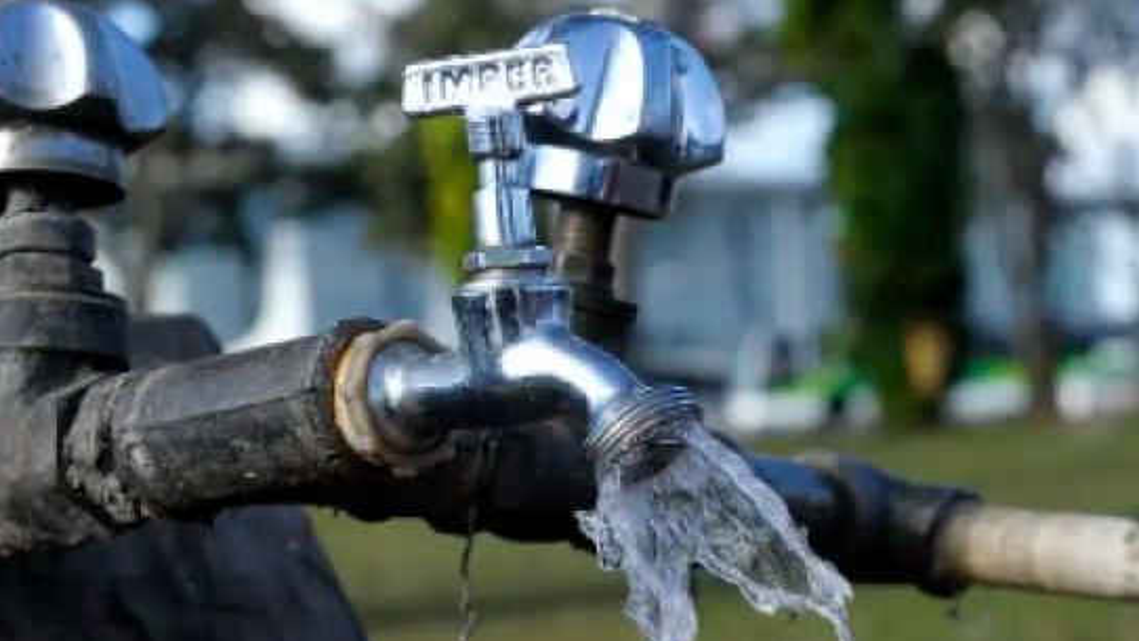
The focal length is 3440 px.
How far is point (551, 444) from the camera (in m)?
0.943
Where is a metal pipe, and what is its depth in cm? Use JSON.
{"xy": [1087, 557], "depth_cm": 102.5}
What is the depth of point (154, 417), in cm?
85.6
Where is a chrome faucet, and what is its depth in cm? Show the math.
Location: (509, 295)
Endpoints: (475, 55), (530, 421)
Apparent size = sqrt((530 - 475)^2 + (421 - 55)^2) = 370 px
True size ≈ 8.7 cm
Distance = focal length * true size / apparent size = 3440 * 8.7 / 370 = 80.9 cm
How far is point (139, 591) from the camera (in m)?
0.995
